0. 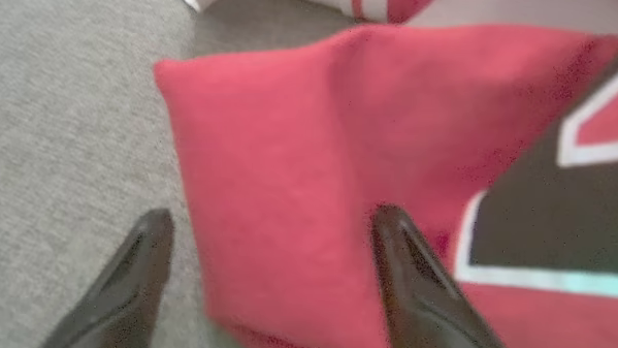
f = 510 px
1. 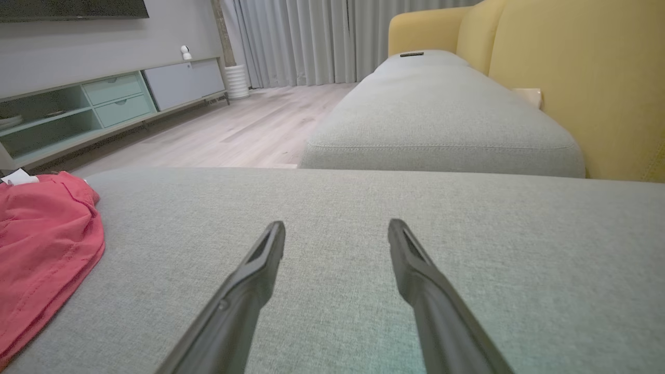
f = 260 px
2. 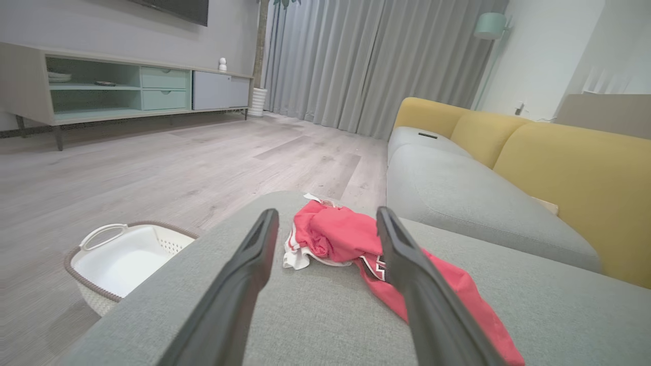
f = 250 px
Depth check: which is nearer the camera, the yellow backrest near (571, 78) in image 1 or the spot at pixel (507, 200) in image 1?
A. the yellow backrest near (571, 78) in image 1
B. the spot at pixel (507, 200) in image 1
B.
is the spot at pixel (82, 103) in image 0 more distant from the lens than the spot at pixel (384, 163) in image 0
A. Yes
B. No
A.
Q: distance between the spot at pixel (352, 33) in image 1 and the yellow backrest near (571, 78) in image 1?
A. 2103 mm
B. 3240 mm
B.
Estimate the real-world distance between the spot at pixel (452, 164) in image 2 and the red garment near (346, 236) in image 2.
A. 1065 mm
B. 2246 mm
A.
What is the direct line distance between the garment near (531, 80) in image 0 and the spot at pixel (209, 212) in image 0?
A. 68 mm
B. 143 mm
A.
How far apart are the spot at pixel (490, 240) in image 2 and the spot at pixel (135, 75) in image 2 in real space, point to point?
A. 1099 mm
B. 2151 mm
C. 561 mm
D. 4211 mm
B.
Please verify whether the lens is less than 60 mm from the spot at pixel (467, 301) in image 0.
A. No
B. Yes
A.
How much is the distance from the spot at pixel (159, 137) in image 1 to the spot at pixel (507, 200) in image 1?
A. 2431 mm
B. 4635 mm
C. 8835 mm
A.
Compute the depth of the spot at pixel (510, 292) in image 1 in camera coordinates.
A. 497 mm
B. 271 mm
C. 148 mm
C.
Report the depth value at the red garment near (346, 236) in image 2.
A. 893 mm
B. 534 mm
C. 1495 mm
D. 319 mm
D.
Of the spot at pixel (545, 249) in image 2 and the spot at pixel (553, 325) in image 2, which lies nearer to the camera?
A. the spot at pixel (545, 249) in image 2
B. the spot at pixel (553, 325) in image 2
B.
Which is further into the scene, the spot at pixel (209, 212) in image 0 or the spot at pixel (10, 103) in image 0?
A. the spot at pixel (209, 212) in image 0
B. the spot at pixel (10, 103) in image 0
B.
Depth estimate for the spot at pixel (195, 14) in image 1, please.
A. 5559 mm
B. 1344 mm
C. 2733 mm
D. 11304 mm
C.
